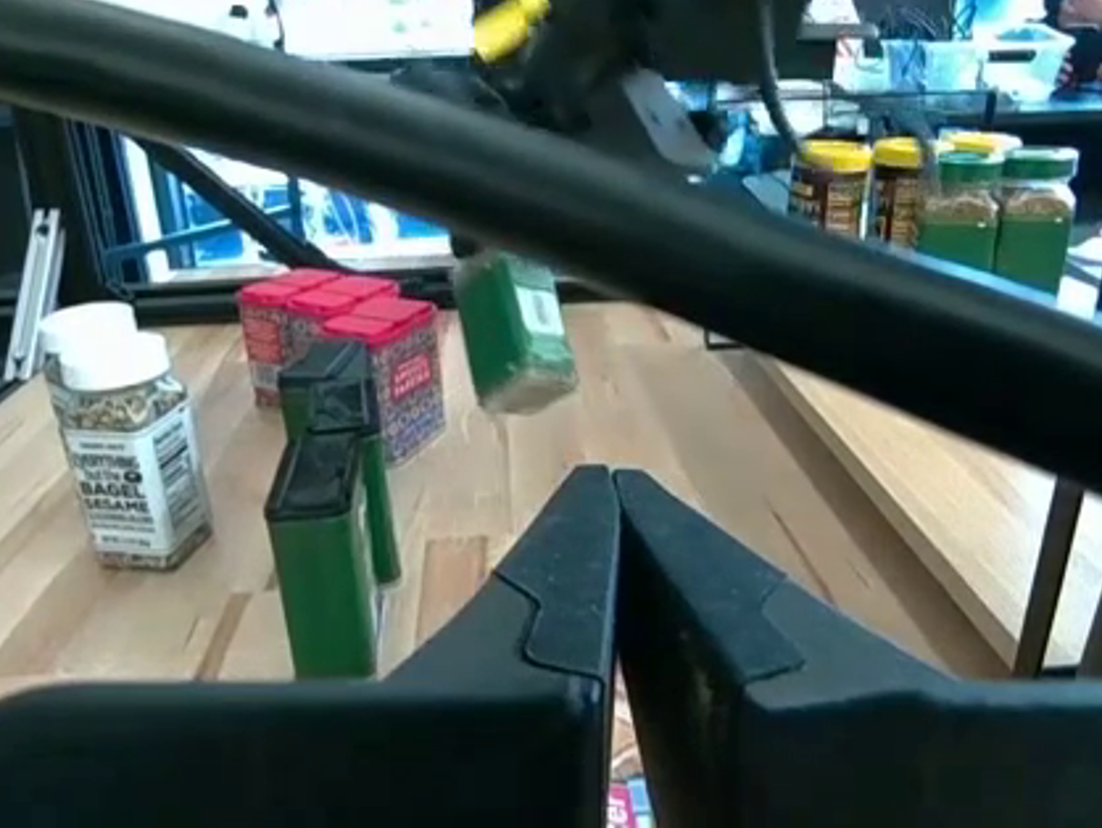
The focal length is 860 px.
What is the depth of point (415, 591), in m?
0.39
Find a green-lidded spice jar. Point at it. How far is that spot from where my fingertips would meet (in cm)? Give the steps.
Where the fingertips would meet: pixel (606, 503), depth ~ 10.9 cm
Green-lidded spice jar: pixel (958, 209), depth ~ 50.9 cm
Ahead = object depth - fingertip depth = 50.9 - 10.9 = 40.0 cm
Right of the fingertips ~ 25.0 cm
Down from the fingertips ~ -10.7 cm
Straight-line distance = sqrt(ahead**2 + right**2 + down**2) = sqrt(40.0**2 + 25.0**2 + (-10.7)**2) = 48.4 cm
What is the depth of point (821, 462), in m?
0.47
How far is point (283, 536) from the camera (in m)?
0.22
